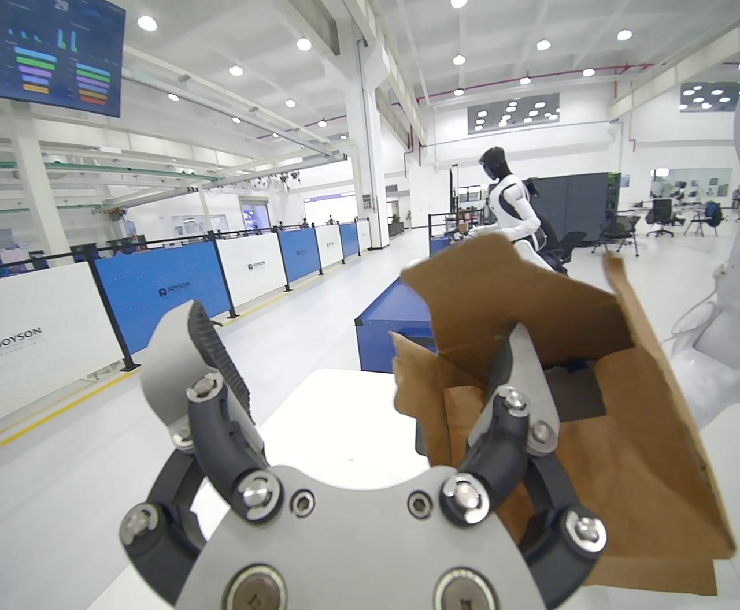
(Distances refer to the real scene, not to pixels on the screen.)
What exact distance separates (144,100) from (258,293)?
12.443ft

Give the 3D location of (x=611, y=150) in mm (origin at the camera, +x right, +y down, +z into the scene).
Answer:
(5910, -3822, 6041)

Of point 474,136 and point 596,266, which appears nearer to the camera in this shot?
point 596,266

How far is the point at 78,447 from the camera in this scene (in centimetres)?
157.0

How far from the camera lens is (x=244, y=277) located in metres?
3.87

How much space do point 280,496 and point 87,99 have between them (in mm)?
3649

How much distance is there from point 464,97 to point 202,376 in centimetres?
890.0

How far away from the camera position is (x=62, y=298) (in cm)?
205.8

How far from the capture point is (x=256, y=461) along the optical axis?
72 mm

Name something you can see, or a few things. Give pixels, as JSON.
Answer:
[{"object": "carton", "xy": [578, 438]}]

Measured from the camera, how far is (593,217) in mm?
4127

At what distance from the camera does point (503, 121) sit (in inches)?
260.82

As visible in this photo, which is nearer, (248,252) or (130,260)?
(130,260)

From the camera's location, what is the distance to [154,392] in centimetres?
8.1

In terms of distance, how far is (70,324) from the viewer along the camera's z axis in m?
2.12

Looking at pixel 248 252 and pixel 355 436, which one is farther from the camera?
pixel 248 252

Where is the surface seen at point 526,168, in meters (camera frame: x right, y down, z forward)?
(4.125, -3.586, 6.674)

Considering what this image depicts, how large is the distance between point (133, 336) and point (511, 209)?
3.52m
